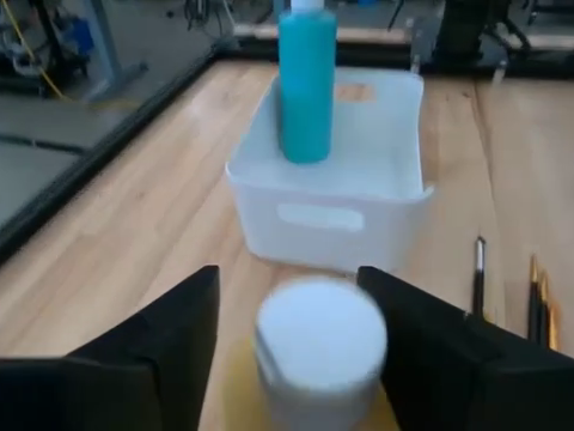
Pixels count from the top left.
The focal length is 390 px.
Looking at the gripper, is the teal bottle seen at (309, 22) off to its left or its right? right
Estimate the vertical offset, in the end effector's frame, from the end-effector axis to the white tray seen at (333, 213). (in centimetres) 2.7 cm down
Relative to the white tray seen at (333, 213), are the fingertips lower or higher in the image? lower
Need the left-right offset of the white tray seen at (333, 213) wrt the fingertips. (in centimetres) 4.0 cm to the right
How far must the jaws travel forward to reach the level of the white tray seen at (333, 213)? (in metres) 0.141 m
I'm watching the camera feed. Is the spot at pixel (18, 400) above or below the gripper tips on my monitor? below
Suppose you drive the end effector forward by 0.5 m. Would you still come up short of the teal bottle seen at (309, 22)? no
